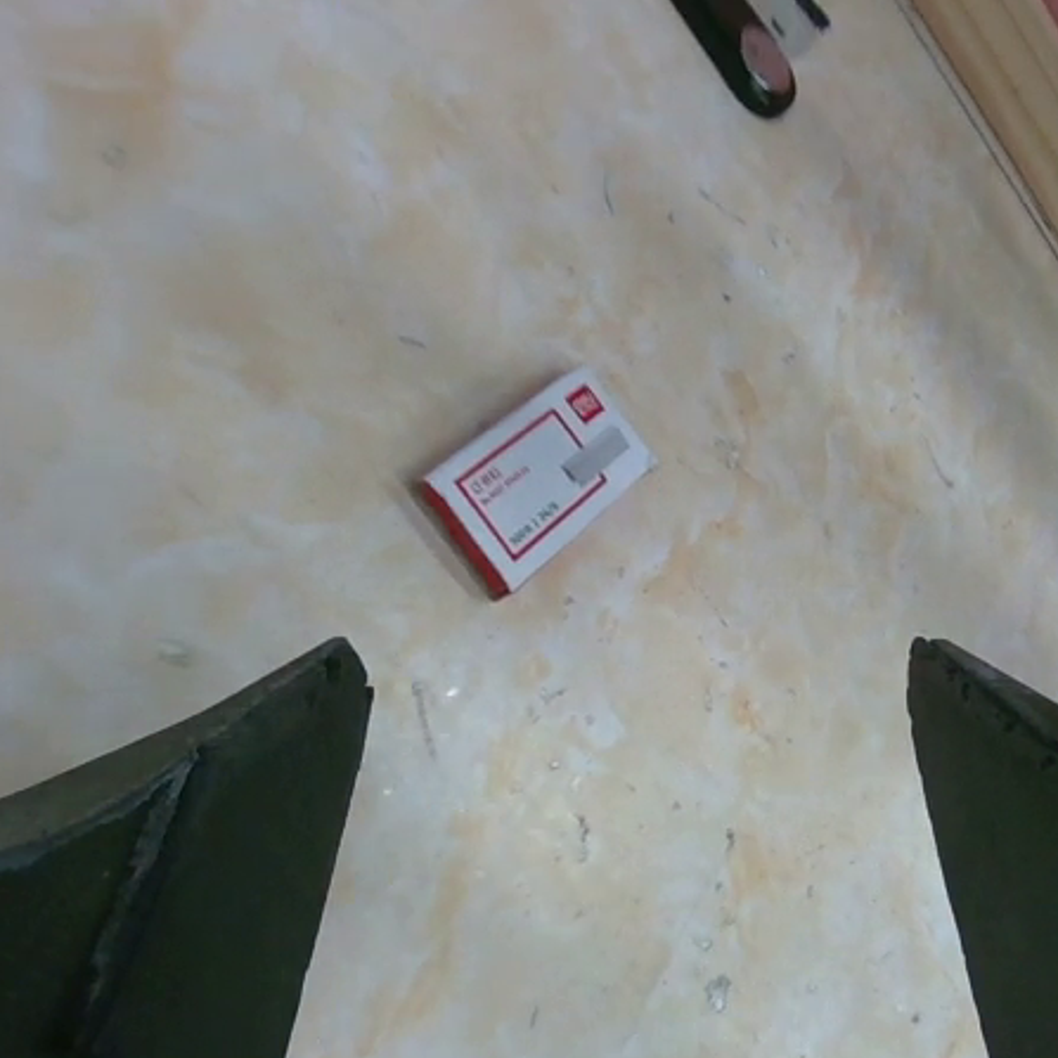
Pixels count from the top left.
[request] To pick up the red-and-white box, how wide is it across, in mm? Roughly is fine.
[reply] 37 millimeters
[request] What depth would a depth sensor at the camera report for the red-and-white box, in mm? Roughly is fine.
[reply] 263 millimeters
